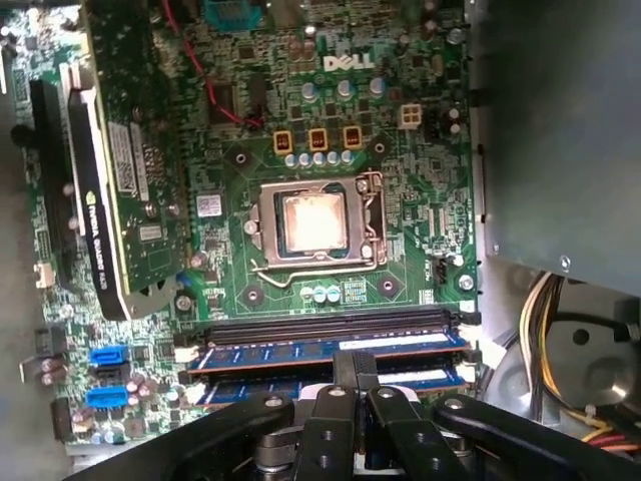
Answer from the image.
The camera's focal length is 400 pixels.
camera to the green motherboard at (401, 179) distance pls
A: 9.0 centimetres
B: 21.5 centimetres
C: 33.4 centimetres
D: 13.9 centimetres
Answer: B
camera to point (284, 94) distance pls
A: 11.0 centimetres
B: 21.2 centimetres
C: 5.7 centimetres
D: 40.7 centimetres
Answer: B
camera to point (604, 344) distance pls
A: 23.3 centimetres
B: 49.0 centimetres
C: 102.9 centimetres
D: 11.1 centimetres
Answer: A
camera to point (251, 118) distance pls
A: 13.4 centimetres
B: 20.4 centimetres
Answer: B
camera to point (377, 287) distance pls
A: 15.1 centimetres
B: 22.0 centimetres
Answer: B
